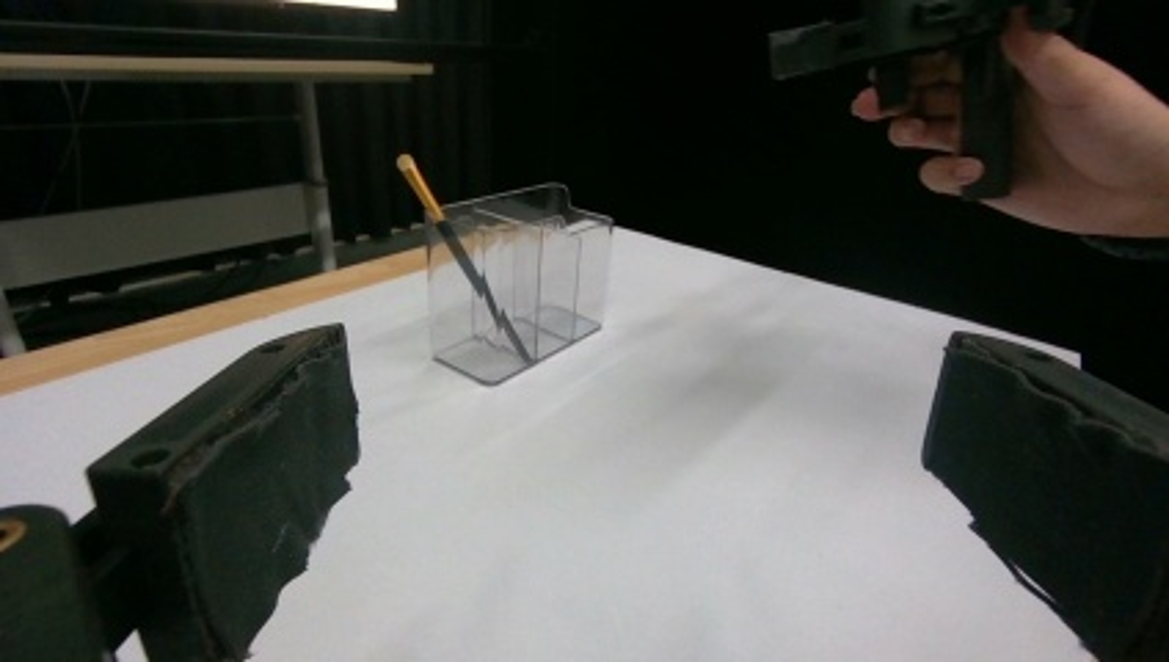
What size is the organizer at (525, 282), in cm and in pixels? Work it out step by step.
Physical span ~ 12.8 cm
Edge pixels: (517, 192), (523, 368)
Span in the image = sqrt((523 - 517)**2 + (368 - 192)**2) = 176 px
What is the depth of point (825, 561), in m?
0.269
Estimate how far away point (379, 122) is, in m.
2.420
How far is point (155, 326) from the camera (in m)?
0.459
